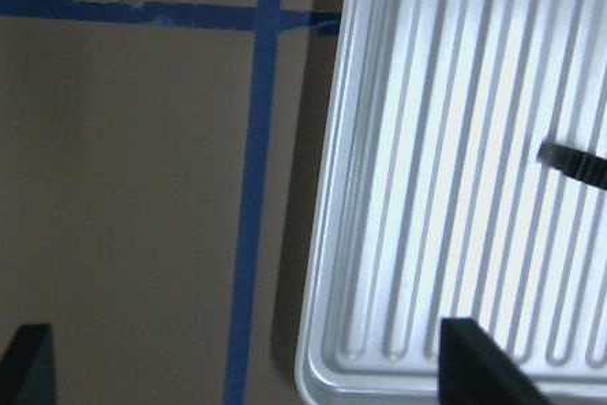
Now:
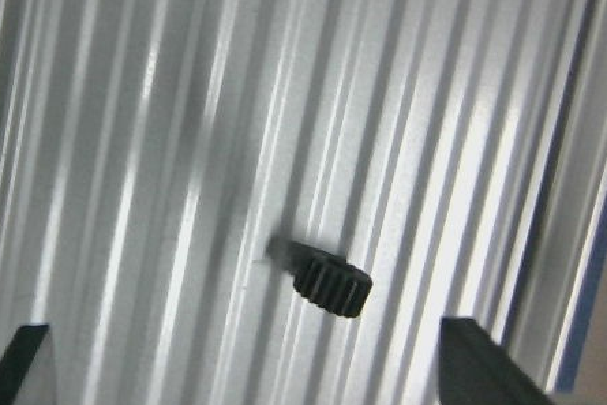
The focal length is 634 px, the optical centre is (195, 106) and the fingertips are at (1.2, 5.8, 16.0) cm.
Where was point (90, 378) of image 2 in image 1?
[421, 246]
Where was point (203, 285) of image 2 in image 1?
[495, 177]
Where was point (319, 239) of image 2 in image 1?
[575, 142]
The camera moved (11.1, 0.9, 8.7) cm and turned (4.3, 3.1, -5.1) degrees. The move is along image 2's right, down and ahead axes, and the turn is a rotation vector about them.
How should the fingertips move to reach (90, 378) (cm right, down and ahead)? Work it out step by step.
In image 1: (421, 246)
Lens distortion: small
With the camera's turn undone = (421, 246) rotated by (-4.3, -3.1, 5.1) degrees = (372, 312)
Shift in x = 372 − 90 = 282 px
Pixels from centre = 372 − 195 = 177 px
Depth = (focal length × move right − pixels from centre × move ahead) / shift = (634 × 11.1 − 177 × 8.7) / 282 = (7037.4 − 1539.9) / 282 = 5497.5 / 282 = 19.5 cm
Right of the camera = (x − centre x) × depth / focal length = (90 − 195) × 19.5 / 634 = -3.2 cm
Down from the camera = (y − centre y) × depth / focal length = (378 − 106) × 19.5 / 634 = 8.4 cm
Offset = (right, down, depth) − fingertips = (-3.2, 8.4, 19.5) − (1.2, 5.8, 16.0) = (-4.4, 2.6, 3.5) cm
Between the fingers? no
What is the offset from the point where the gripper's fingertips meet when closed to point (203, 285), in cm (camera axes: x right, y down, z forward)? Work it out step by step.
In image 1: (495, 177)
Lens distortion: small
With the camera's turn undone = (495, 177) rotated by (-4.3, -3.1, 5.1) degrees = (448, 248)
Shift in x = 448 − 203 = 245 px
Pixels from centre = 448 − 195 = 253 px
Depth = (focal length × move right − pixels from centre × move ahead) / shift = (634 × 11.1 − 253 × 8.7) / 245 = (7037.4 − 2201.1) / 245 = 4836.3 / 245 = 19.7 cm
Right of the camera = (x − centre x) × depth / focal length = (203 − 195) × 19.7 / 634 = 0.2 cm
Down from the camera = (y − centre y) × depth / focal length = (285 − 106) × 19.7 / 634 = 5.6 cm
Offset = (right, down, depth) − fingertips = (0.2, 5.6, 19.7) − (1.2, 5.8, 16.0) = (-1.0, -0.2, 3.7) cm
Between the fingers? no
